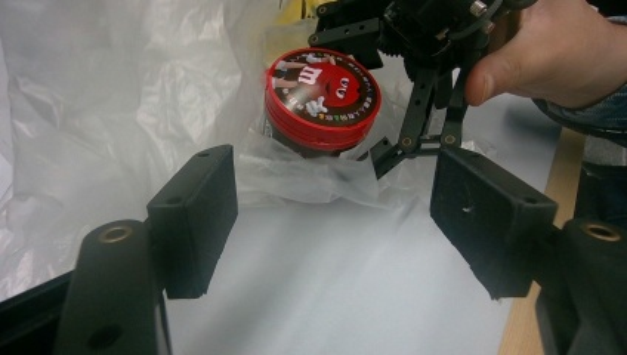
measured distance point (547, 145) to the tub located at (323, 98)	26.7 centimetres
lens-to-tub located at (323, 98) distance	17.1 centimetres
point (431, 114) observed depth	19.2 centimetres
